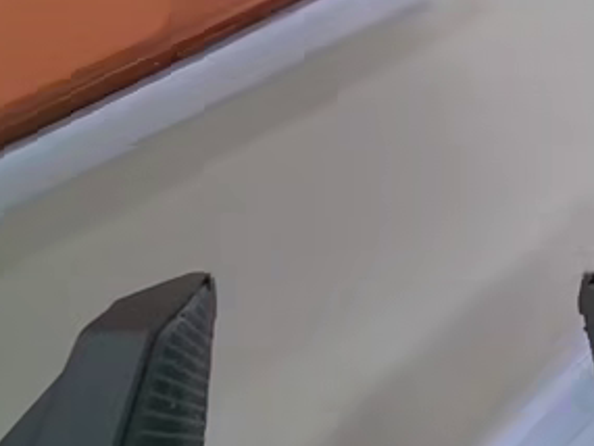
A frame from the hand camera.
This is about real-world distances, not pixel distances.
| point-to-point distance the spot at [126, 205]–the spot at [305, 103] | 1.7 inches |
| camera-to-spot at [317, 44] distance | 7.0 inches |
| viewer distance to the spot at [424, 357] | 6.2 inches |
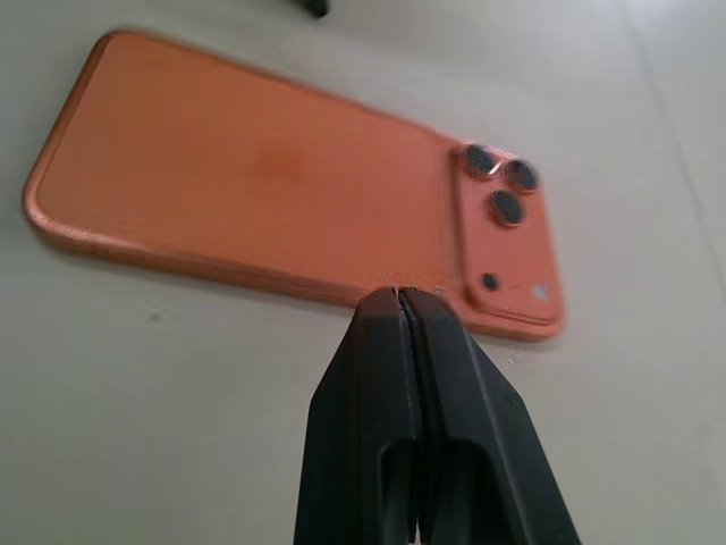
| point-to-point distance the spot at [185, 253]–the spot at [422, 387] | 3.5 inches |
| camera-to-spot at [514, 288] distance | 6.4 inches |
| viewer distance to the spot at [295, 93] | 6.6 inches |
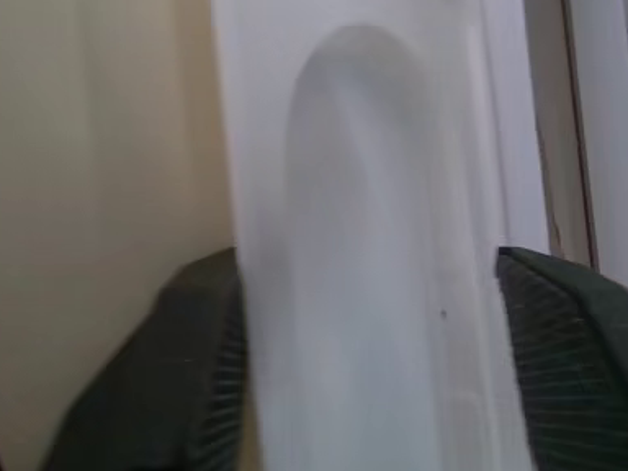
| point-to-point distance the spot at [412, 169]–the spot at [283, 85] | 1.9 inches |
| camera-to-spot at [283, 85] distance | 4.1 inches |
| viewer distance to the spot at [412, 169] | 5.6 inches |
